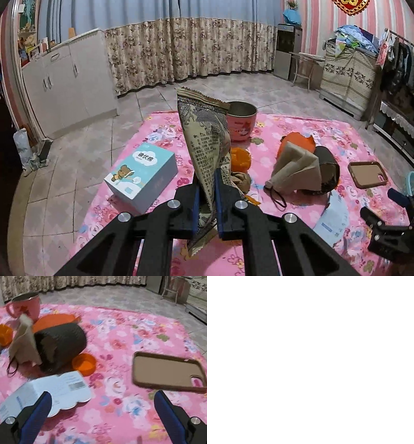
Is the orange lid @ (84, 362) in excess of 40 centimeters from the lens? Reply YES or NO.
NO.
Can you tell how far point (45, 295) is from the camera? Tell me briefly.
I'd say 189.0 centimeters.
camera-to-pink mug @ (27, 306) minus camera-to-beige folded cloth @ (24, 344)? Tell me briefly.
Estimated 9.9 centimeters.
Which would the camera see as farther away: the brown phone case @ (169, 370) or point (70, 347)? Tell me briefly.
The brown phone case @ (169, 370) sits farther back.
Along the viewing direction, how far away is point (126, 345)? Tell me briefly.
I'd estimate 28.1 centimeters.
